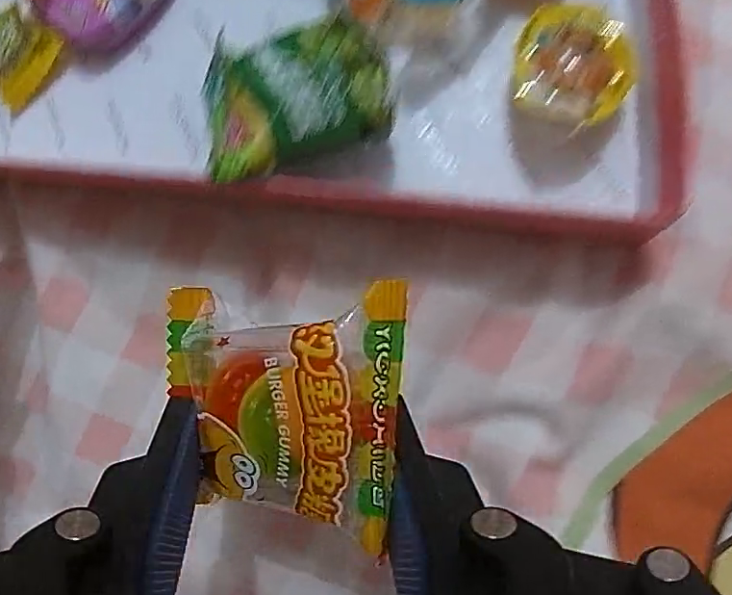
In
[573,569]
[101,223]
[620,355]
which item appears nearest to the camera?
[573,569]

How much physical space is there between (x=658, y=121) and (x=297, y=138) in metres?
0.104

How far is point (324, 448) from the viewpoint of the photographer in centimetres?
9.7

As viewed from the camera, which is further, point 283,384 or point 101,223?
point 101,223

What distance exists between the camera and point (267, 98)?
137 mm

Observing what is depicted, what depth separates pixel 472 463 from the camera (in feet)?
0.555

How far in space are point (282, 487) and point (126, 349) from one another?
10.5 cm

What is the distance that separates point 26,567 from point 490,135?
161 mm

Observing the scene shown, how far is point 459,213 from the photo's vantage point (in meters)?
0.148

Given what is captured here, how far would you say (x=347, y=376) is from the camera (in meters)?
0.095

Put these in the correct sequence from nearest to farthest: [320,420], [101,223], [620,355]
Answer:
[320,420] → [620,355] → [101,223]

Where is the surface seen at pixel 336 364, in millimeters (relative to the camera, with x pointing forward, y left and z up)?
(96, 5, -11)

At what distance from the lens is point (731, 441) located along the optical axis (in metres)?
0.153

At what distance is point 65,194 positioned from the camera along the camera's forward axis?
0.184 meters

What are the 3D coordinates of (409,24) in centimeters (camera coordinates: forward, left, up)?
(17.8, -1.6, 8.8)

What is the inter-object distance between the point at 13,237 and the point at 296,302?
0.111 m

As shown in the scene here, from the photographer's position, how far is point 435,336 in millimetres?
170

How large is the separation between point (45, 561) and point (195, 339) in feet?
0.174

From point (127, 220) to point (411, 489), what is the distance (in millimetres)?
138

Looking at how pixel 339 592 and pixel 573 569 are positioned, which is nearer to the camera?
pixel 573 569

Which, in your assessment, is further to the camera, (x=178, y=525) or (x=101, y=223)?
(x=101, y=223)

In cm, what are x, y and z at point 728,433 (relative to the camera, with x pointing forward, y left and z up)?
(15.4, -11.2, -4.3)

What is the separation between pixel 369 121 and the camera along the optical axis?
0.491 feet
